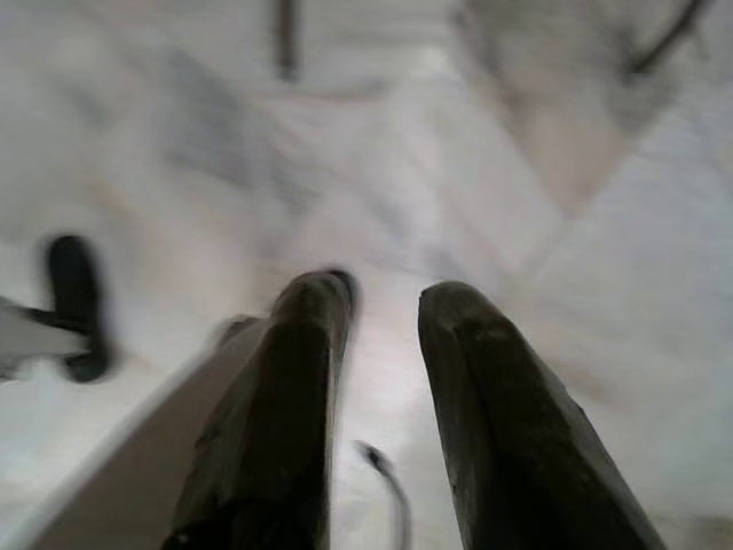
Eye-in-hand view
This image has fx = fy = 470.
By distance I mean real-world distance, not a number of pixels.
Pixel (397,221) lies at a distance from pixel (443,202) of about 6 centimetres.
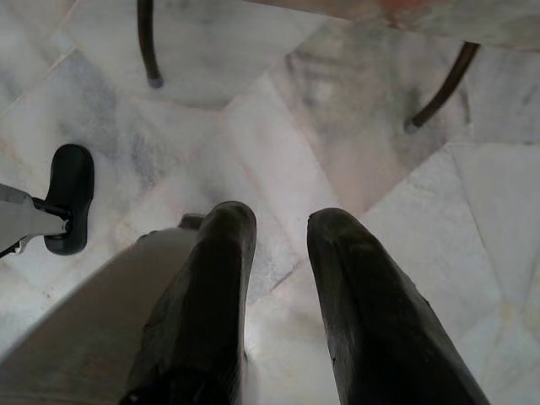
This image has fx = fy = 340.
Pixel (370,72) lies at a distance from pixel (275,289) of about 44 centimetres.
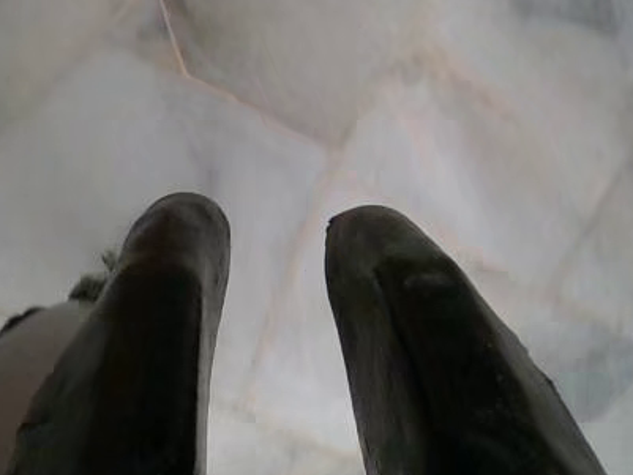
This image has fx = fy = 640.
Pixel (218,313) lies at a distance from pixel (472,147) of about 58 centimetres.
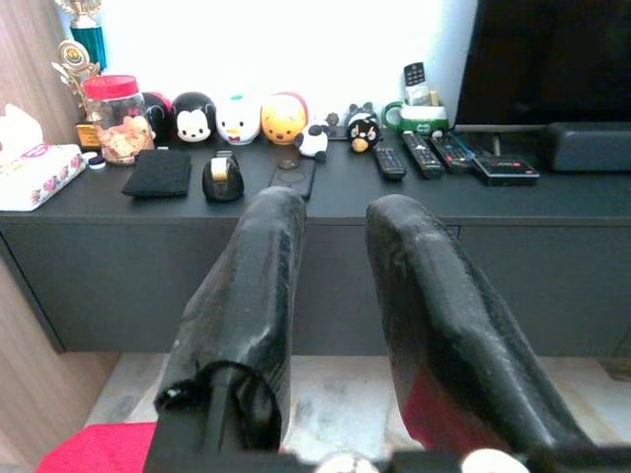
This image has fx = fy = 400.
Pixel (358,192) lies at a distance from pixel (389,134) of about 28 centimetres.
